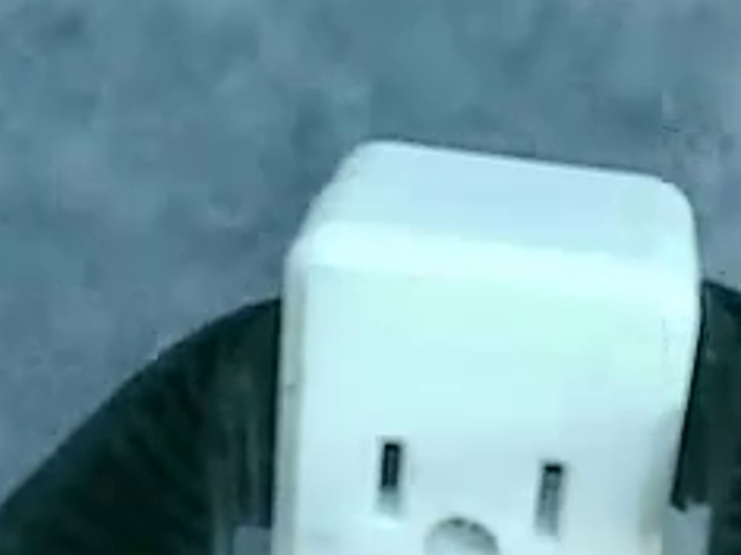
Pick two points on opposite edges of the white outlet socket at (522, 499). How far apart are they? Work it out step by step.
Actual size ≈ 3.1 cm
Opposite edges: (275, 467), (660, 518)
Apparent size = sqrt((660 - 275)^2 + (518 - 467)^2) = 388 px
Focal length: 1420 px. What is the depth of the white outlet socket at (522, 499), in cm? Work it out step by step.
Depth = focal length * actual size / apparent size = 1420 * 3.1 / 388 = 11.3 cm
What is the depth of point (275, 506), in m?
0.12
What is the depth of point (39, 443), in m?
0.14
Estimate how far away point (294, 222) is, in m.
0.14
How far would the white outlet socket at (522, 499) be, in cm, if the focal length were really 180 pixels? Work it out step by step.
Depth = focal length * actual size / apparent size = 180 * 3.1 / 388 = 1.4 cm
